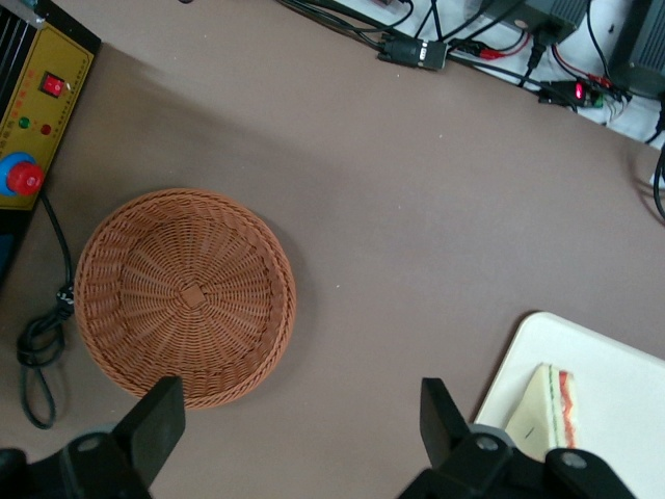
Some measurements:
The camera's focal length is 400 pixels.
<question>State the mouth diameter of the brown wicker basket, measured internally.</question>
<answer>27.1 cm.</answer>
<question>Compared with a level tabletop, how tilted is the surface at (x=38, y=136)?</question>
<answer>87 degrees.</answer>
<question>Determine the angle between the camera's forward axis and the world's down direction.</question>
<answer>3 degrees.</answer>
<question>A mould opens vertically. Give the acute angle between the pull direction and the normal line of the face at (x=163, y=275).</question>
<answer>1 degree.</answer>
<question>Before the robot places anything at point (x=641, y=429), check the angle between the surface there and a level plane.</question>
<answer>0 degrees.</answer>
